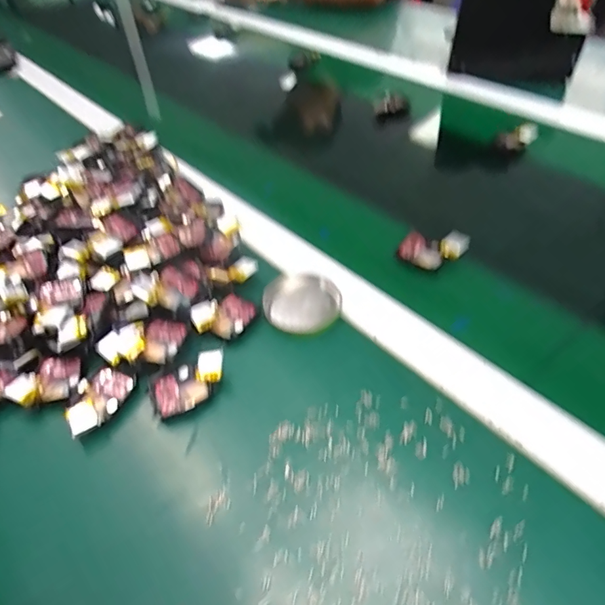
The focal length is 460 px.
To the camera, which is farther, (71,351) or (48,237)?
(48,237)

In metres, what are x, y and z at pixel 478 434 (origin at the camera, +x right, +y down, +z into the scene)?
(0.118, 0.089, 0.310)

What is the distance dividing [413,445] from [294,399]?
8.8 centimetres

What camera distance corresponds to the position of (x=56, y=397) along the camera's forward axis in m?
0.345

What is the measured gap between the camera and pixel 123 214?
44.0 centimetres

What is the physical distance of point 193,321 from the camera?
1.223 ft

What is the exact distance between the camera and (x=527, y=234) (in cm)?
85.1

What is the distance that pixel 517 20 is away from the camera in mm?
652

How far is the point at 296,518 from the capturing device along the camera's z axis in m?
0.281

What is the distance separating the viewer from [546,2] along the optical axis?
0.631m

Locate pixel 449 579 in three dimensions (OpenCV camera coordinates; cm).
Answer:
(8.1, 15.2, 25.4)

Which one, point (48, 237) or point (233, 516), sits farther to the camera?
point (48, 237)

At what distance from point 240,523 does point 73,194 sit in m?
0.351

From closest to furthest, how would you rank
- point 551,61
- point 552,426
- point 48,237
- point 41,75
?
point 552,426
point 48,237
point 551,61
point 41,75

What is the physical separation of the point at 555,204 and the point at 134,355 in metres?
0.773

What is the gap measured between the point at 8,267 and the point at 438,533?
15.44 inches

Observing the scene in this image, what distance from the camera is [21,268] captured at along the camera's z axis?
0.397m

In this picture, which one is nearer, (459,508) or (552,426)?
(459,508)

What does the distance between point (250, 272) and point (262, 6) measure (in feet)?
3.402

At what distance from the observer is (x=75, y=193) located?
17.91 inches

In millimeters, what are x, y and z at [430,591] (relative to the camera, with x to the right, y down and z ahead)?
(69, 157, 250)

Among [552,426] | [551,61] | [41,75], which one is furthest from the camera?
[41,75]

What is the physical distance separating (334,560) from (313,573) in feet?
0.045
